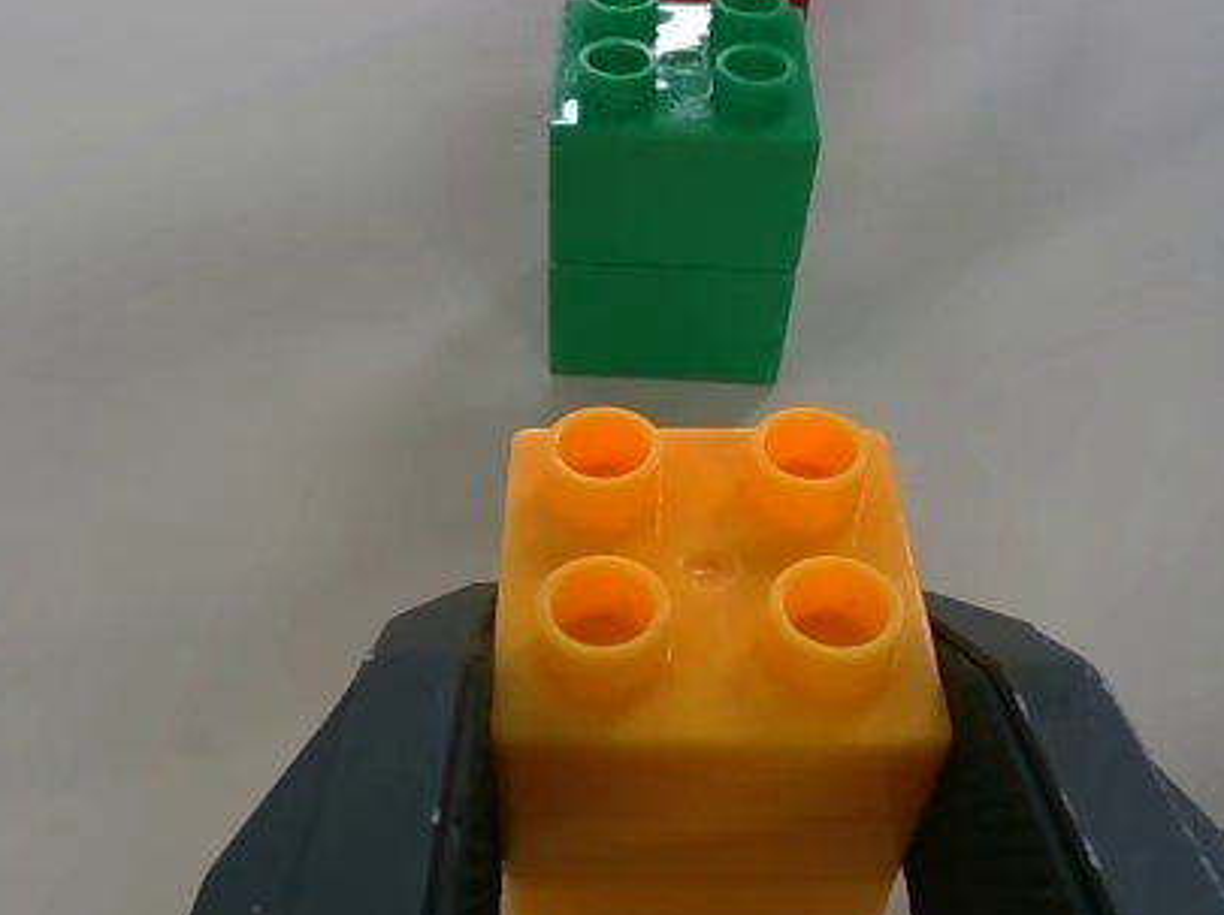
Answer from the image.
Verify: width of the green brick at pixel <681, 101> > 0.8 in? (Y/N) Y
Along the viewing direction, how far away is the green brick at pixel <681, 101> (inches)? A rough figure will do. That's 6 in.
